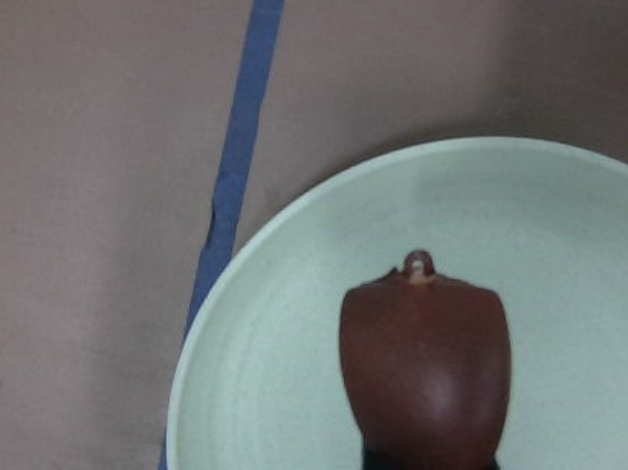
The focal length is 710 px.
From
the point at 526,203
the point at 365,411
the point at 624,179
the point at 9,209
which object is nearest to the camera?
the point at 365,411

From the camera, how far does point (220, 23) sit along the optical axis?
229 mm

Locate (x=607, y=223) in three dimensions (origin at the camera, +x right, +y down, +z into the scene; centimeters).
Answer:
(9.5, -0.4, 22.2)

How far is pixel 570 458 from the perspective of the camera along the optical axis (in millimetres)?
246

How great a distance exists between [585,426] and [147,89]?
7.41 inches

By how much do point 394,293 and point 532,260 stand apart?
0.364 ft

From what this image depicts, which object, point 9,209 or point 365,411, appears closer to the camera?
point 365,411

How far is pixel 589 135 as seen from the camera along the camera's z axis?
8.91 inches

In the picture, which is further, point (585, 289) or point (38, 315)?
point (38, 315)

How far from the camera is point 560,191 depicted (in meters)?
0.219

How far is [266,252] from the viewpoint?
0.221m

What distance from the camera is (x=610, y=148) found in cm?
22.7

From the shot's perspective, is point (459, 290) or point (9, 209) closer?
point (459, 290)

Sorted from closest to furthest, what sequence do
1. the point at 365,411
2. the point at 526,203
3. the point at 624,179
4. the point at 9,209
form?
the point at 365,411 → the point at 624,179 → the point at 526,203 → the point at 9,209

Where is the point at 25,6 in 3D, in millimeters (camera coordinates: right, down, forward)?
(-94, -75, 234)

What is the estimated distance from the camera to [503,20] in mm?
221

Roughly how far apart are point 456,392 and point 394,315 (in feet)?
0.060

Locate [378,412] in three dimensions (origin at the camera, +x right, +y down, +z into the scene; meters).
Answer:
(0.012, 0.032, 0.129)

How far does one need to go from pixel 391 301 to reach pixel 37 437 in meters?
0.179

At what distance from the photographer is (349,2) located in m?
0.225

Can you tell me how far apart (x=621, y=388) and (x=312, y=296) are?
0.363ft

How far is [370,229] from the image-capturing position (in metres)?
0.232

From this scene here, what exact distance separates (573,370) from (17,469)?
19.9 cm
